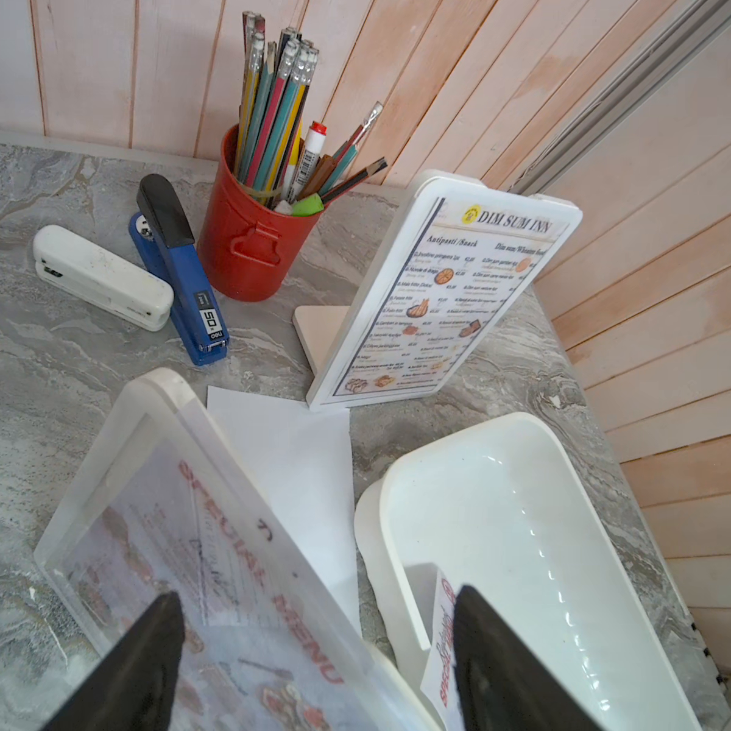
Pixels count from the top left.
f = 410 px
### If the blue stapler and the framed DIM SUM INN menu traded places, would the blue stapler then be on the right or left of the framed DIM SUM INN menu in the photo?
right

### After mirroring the image left-to-right, on which side of the gripper, right or left, would the framed DIM SUM INN menu sit?
left

### In a per-half count of items, which half's total, right or left, does the blue stapler not add to?
right

